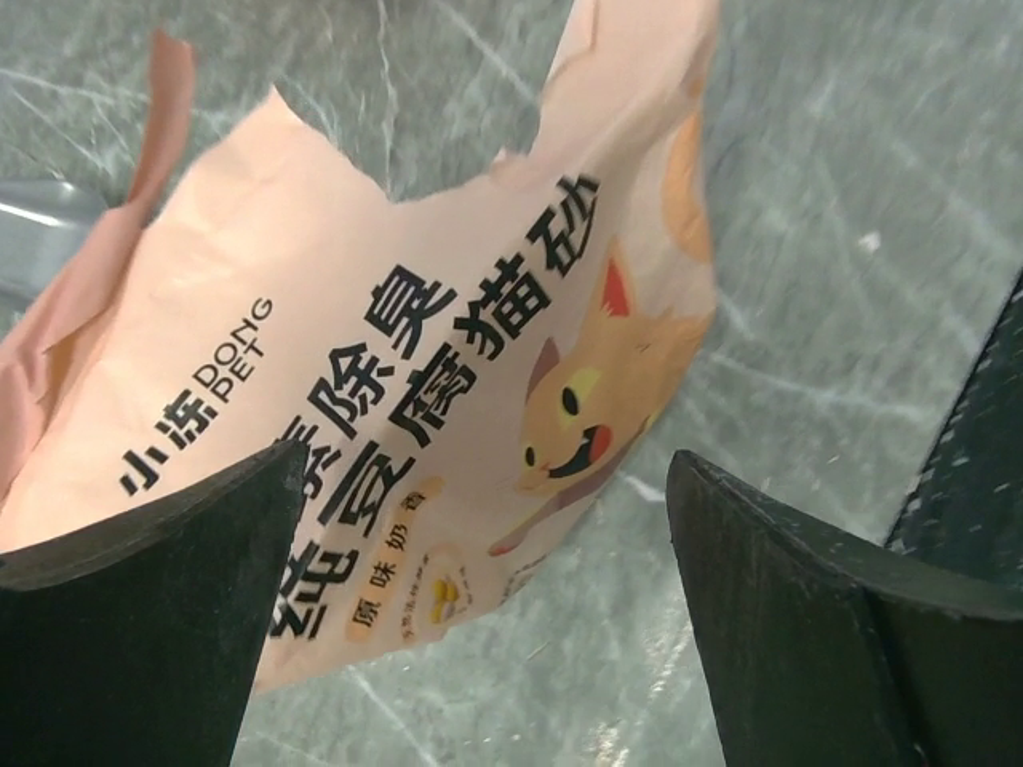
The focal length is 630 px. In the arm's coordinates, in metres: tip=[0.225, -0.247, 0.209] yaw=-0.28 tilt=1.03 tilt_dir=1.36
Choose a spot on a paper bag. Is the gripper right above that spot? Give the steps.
Paper bag: pixel (470, 347)
Where the gripper would land: (516, 468)
Gap right in the image ≈ -0.008 m
Gap up in the image ≈ 0.033 m
Image right, in the arm's axes = (cos(yaw), sin(yaw)) = (cos(-0.28), sin(-0.28)) = (0.961, -0.276)
Image up, in the arm's axes = (-sin(yaw), cos(yaw)) = (0.276, 0.961)
Move = gap right × image right + gap up × image up = -0.008 × (0.961, -0.276) + 0.033 × (0.276, 0.961) = (0.001, 0.034) m
New position = tip + move = (0.225, -0.247) + (0.001, 0.034) = (0.226, -0.213) m
Length of the move = √(0.001² + 0.034²) = 0.034 m
Lined up (within 0.02 m)? 0.034 ≥ 0.02, so no
